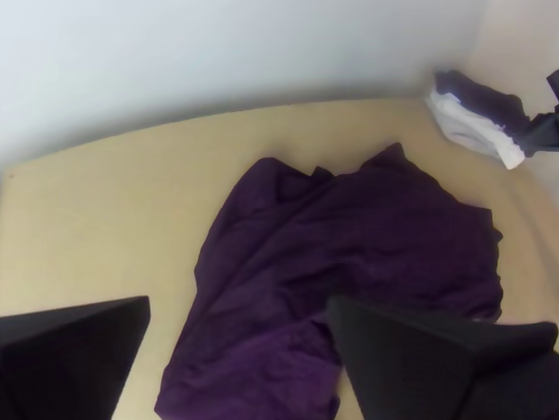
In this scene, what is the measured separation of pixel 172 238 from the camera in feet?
1.223

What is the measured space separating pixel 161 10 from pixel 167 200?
42.1 cm

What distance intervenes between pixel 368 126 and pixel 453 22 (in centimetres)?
67.1

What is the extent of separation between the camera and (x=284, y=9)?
2.011 ft

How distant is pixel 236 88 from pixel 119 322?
2.460ft

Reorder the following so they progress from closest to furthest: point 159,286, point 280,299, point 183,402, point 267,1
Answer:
point 183,402, point 280,299, point 159,286, point 267,1

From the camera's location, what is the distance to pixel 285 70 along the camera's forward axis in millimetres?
752

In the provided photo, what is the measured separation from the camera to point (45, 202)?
0.372 m

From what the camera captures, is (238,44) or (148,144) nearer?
(148,144)

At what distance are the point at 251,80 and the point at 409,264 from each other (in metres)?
0.589

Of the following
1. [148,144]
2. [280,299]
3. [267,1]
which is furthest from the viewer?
[267,1]

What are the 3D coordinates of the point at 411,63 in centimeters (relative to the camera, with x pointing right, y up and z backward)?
(45.5, 48.7, -88.5)

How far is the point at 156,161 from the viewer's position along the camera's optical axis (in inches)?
17.75

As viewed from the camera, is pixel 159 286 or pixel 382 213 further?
pixel 382 213

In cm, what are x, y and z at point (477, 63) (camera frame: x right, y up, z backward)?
(84.4, 61.0, -98.8)

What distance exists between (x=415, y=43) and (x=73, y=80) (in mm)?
971

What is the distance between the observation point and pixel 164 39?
0.561 meters

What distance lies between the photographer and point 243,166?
470 millimetres

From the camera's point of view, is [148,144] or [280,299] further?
[148,144]

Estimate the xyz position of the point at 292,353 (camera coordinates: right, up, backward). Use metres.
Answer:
(0.014, -0.124, -0.250)

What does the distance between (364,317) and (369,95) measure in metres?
0.979

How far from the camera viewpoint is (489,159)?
0.632 m

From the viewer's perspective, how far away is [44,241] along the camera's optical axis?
333 mm
